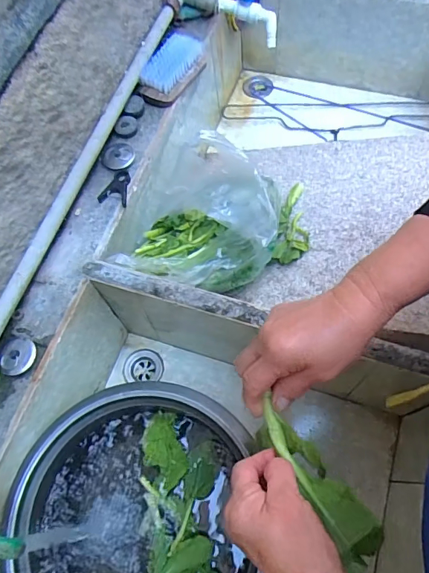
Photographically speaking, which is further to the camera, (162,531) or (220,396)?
(220,396)

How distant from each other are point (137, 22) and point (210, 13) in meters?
0.181

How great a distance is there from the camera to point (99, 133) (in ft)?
1.917

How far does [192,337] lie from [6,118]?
0.368m

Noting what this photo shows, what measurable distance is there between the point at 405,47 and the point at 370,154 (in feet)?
1.039

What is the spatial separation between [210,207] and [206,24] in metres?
0.397

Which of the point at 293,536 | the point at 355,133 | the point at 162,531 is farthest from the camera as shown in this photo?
the point at 355,133

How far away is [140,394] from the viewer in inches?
20.55

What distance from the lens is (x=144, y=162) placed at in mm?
631

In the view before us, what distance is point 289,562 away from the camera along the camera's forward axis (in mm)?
288

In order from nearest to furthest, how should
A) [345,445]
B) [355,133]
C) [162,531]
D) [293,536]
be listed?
[293,536] < [162,531] < [345,445] < [355,133]

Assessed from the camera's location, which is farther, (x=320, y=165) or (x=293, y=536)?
(x=320, y=165)

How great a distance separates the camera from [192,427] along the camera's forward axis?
0.567 m

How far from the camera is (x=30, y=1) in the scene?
0.431m

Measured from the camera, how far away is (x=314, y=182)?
2.207ft

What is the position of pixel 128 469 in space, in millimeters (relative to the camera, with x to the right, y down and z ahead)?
(-111, 235, 548)

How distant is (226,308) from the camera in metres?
0.518

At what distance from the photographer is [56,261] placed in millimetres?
567

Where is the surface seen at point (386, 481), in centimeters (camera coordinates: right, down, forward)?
(23.8, 27.1, 58.9)

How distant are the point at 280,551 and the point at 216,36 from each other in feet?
2.660

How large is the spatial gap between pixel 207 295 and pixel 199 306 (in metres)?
0.017

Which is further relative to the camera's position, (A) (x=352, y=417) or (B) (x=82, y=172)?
(A) (x=352, y=417)

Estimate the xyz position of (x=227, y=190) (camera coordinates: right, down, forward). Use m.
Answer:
(0.018, -0.134, 0.598)
